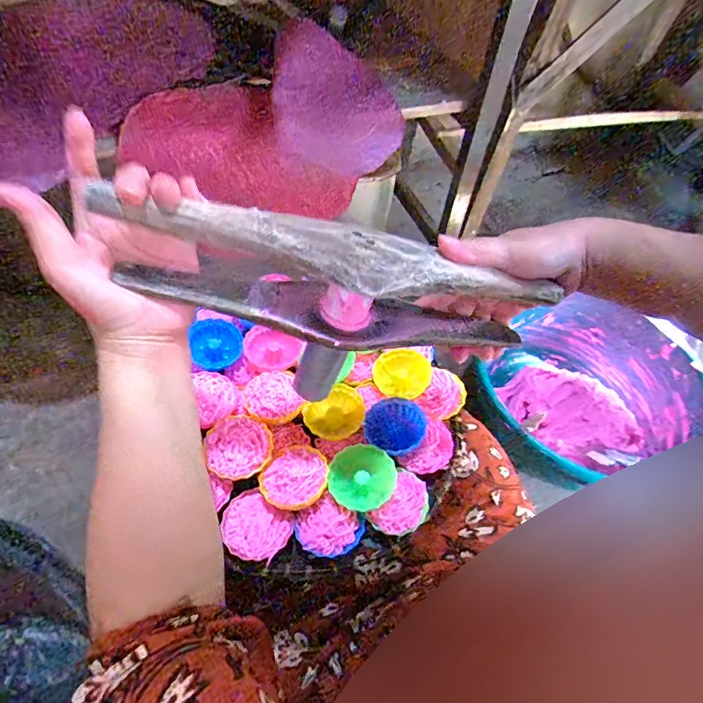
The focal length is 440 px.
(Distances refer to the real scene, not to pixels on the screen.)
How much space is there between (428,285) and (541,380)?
29.06 inches

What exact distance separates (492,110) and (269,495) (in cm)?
73.0

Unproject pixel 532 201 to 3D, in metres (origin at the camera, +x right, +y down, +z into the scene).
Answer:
(0.713, -0.588, 1.724)

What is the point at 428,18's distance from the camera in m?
0.678

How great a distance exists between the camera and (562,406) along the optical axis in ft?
2.869

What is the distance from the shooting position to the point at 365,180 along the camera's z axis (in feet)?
3.211

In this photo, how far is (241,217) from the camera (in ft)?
0.872

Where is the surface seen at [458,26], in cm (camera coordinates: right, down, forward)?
(16.3, -49.7, 66.9)

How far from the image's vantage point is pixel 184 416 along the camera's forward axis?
294mm

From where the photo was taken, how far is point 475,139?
0.800 metres

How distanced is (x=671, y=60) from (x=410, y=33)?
3.229ft

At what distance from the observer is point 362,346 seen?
1.035ft

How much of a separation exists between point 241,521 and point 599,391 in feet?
2.457

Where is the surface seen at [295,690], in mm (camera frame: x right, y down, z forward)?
(-59, 360, 465)

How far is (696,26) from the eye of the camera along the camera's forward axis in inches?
49.52

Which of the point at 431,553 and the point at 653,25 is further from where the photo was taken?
the point at 653,25

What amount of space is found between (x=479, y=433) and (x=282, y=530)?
365 millimetres

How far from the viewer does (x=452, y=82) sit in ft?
2.427

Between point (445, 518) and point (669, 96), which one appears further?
point (669, 96)

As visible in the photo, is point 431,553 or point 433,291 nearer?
point 433,291

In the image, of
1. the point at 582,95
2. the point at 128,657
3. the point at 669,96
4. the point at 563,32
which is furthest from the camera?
the point at 582,95

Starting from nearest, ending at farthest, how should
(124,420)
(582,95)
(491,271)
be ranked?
(124,420), (491,271), (582,95)

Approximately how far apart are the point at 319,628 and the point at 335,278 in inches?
17.50
